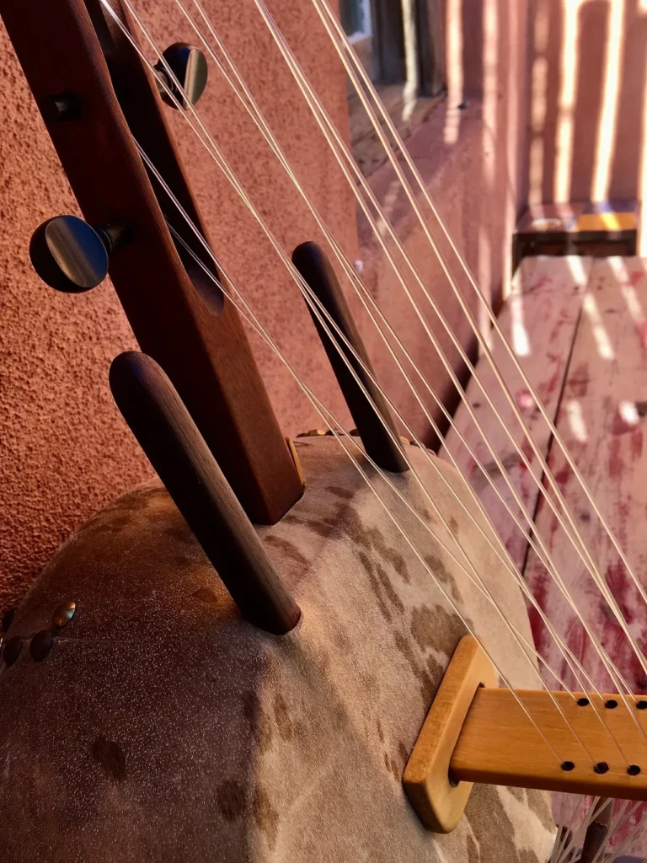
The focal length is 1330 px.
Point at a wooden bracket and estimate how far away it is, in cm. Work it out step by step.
Position in the image: (444, 741)
Endpoints: (425, 825), (470, 635)
Size in the image = √((470 - 425)² + (825 - 635)²) = 195 px
Physical size ≈ 8.9 cm
Distance from the camera = focal length · physical size / size in the image = 1330 · 8.9 / 195 = 60.7 cm
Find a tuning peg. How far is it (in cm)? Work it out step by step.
Position in the image: (72, 253)
Endpoints: (30, 258), (122, 242)
Size in the image = √((122 - 30)² + (258 - 242)²) = 93 px
Physical size ≈ 3.5 cm
Distance from the camera = focal length · physical size / size in the image = 1330 · 3.5 / 93 = 50.1 cm
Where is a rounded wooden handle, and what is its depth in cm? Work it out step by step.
Position in the image: (200, 491)
Endpoints: (120, 356), (283, 634)
Size in the image = √((283 - 120)² + (634 - 356)²) = 322 px
Physical size ≈ 12.3 cm
Distance from the camera = focal length · physical size / size in the image = 1330 · 12.3 / 322 = 50.8 cm
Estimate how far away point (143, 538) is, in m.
0.597
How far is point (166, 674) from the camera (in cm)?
53.2
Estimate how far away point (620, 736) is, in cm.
58.5
